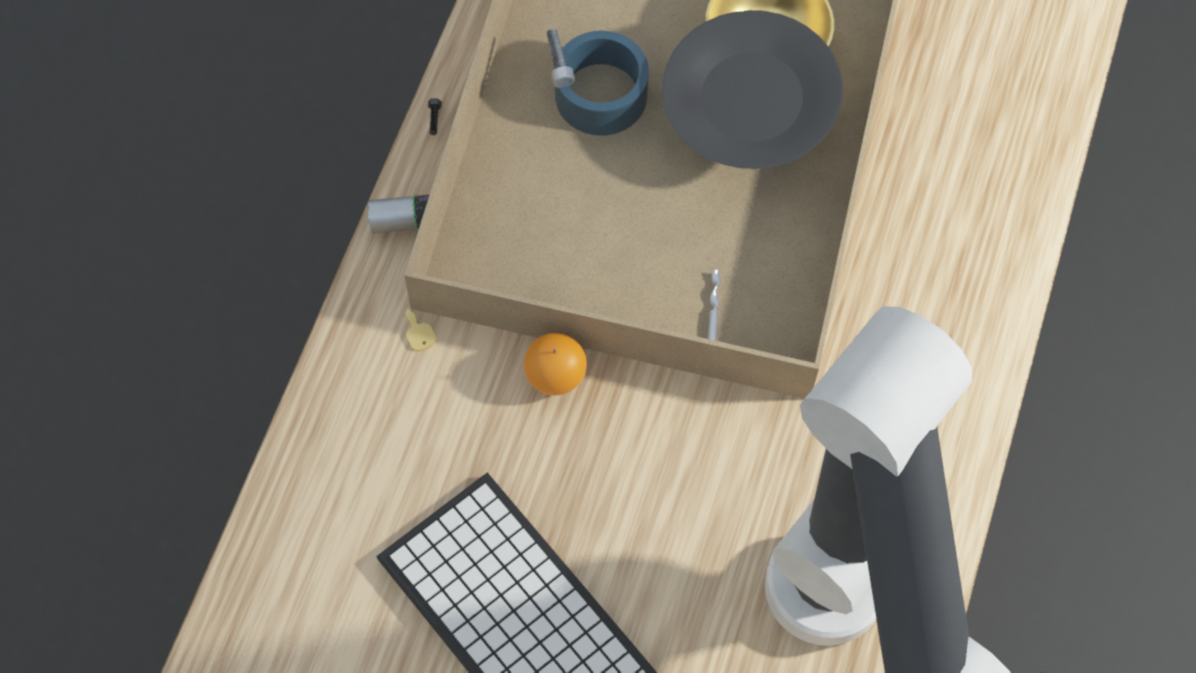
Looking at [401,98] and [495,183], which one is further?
[401,98]

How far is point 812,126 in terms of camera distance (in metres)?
1.854

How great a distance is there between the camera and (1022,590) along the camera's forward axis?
95.53 inches

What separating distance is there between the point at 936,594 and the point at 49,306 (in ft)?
5.346

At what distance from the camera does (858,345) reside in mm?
1306

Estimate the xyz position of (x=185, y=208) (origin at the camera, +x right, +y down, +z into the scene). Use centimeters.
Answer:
(-58.3, -18.0, 264.5)

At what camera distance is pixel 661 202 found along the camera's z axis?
1.887 meters

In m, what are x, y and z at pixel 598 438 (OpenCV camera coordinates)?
(0.000, 0.098, 1.784)

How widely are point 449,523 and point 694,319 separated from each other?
1.041 ft

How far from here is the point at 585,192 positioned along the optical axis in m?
1.891

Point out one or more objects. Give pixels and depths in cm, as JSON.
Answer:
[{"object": "plate", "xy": [752, 89], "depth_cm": 188.3}]

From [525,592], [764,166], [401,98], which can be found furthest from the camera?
[401,98]

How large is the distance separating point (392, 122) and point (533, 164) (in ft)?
2.774

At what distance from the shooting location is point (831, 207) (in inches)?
74.25

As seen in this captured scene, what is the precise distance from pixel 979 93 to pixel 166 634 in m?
1.225

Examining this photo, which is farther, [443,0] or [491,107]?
[443,0]

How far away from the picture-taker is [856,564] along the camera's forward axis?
5.101 feet

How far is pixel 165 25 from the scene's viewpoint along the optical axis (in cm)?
277.1
